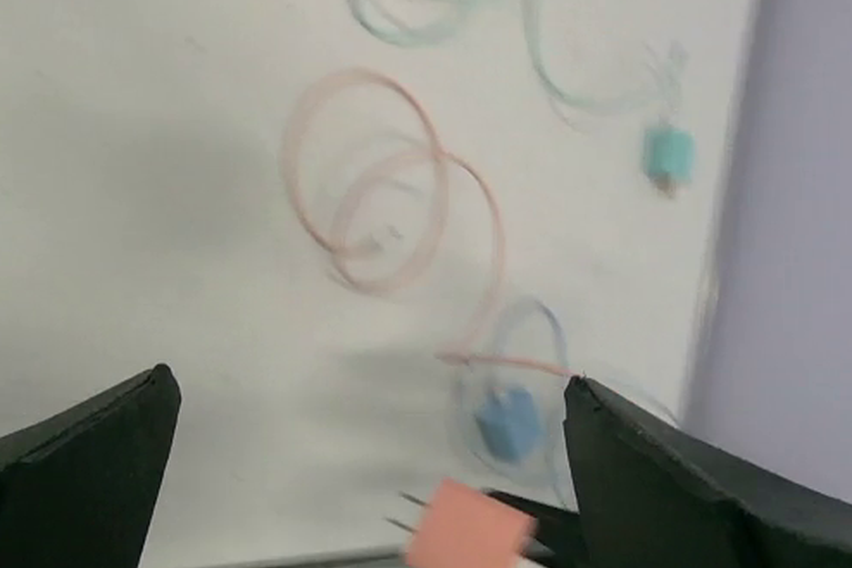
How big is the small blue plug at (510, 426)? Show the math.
True size ≈ 5.3 cm
Opposite edges: (500, 394), (521, 459)
Size in pixels = √((521 - 500)² + (459 - 394)²) = 68 px
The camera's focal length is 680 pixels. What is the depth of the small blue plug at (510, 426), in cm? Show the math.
Distance from the camera = focal length · true size / size in pixels = 680 · 5.3 / 68 = 53.0 cm
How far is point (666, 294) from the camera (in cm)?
68.4
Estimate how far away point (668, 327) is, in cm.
69.5
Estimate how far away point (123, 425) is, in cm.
12.1
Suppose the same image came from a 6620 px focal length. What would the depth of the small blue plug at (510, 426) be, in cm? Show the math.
Distance from the camera = focal length · true size / size in pixels = 6620 · 5.3 / 68 = 516.0 cm
